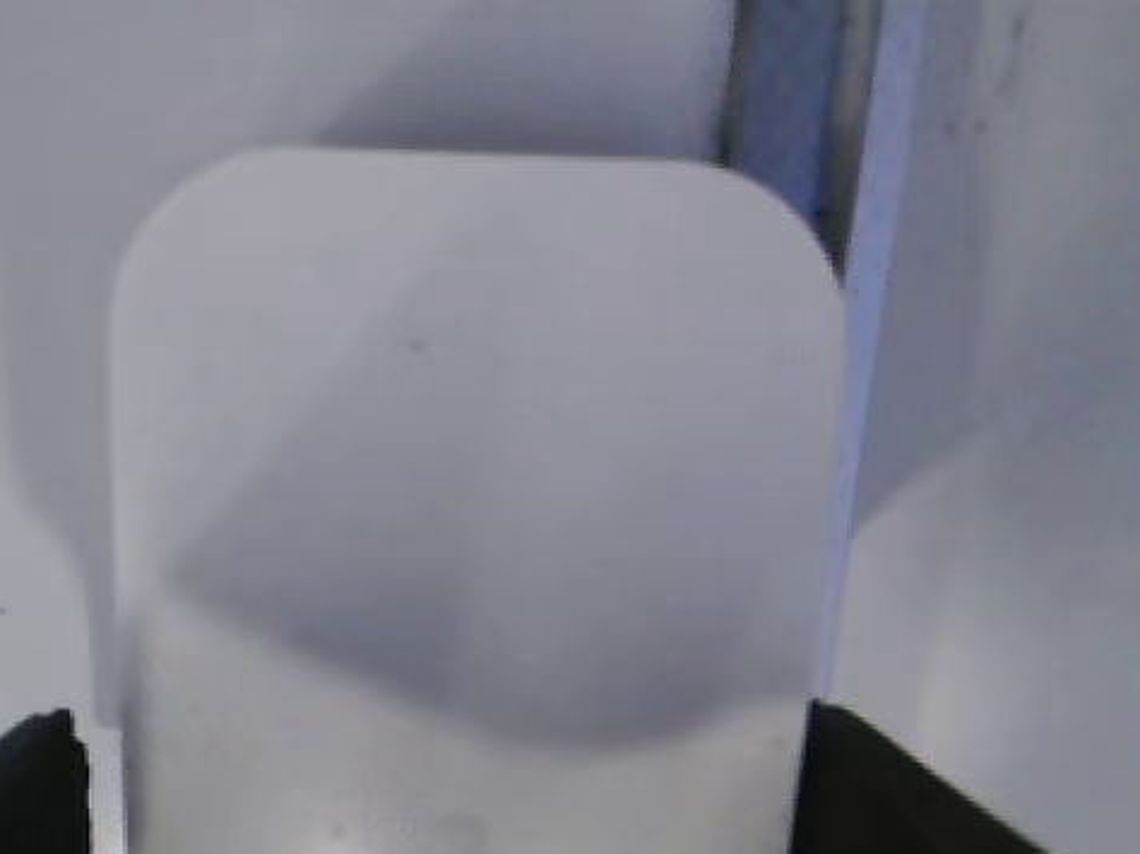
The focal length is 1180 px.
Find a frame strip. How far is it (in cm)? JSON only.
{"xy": [782, 73], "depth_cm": 11.7}
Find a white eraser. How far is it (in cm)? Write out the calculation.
Position in the image: (472, 482)
Opposite edges: (126, 651), (818, 651)
Apparent size = 818 - 126 = 692 px
Physical size: about 6.1 cm
Depth = focal length * physical size / apparent size = 1180 * 6.1 / 692 = 10.4 cm
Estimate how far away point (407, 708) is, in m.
0.106
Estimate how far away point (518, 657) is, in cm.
10.5
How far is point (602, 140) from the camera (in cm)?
12.0
